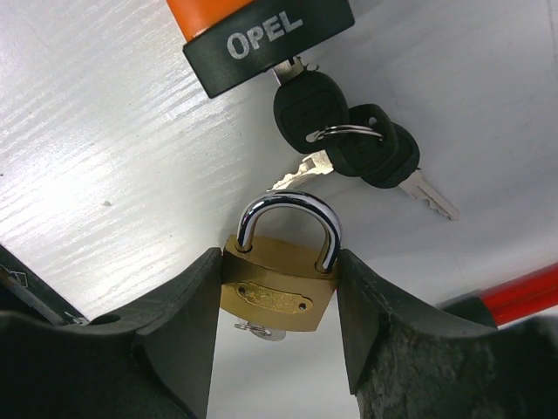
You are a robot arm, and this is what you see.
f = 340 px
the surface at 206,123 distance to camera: 124 mm
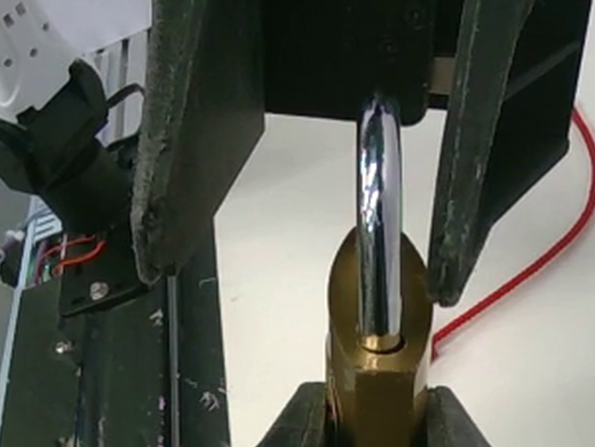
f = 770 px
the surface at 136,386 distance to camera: 514 mm
